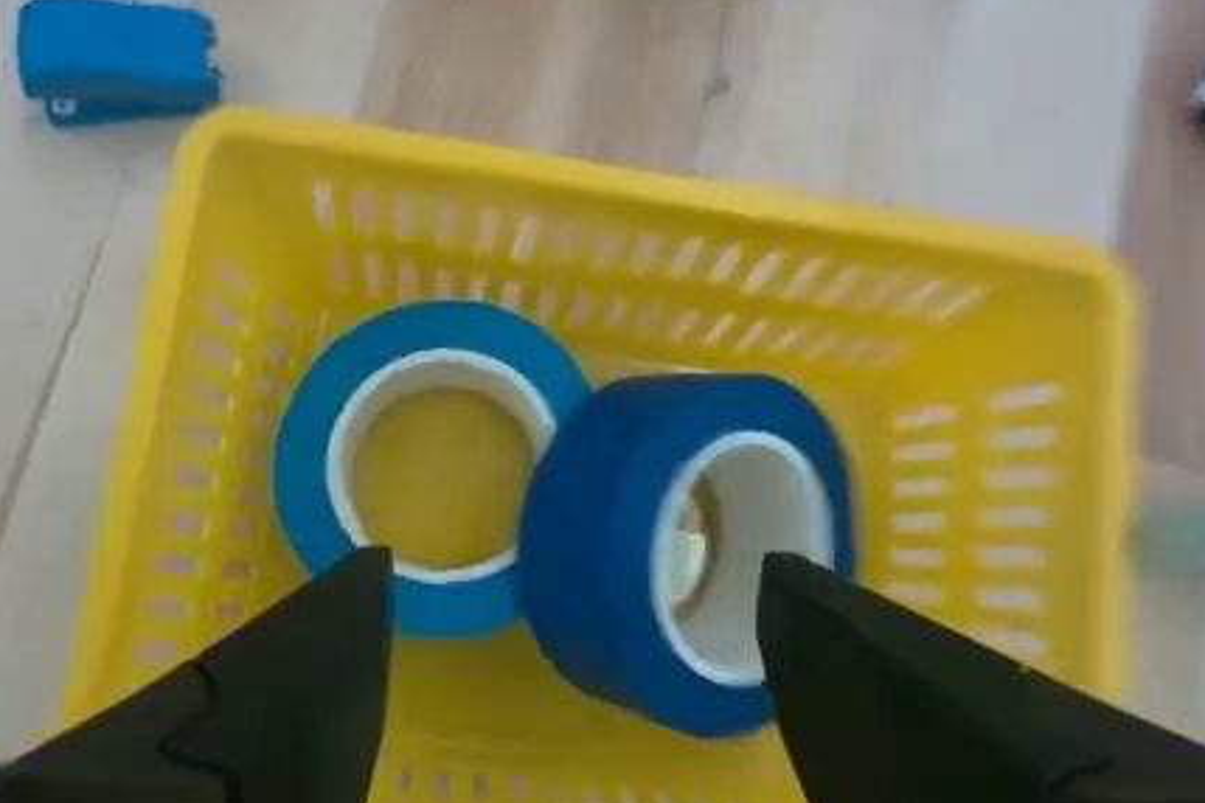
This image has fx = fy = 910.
Question: If this photo were flipped horizontally, which side would the blue stapler be on, right or left?
A. left
B. right
Answer: B

Question: If you stood in front of the camera facing into its lens, which hand would be on the side of the blue stapler: right or left?
A. right
B. left
Answer: A

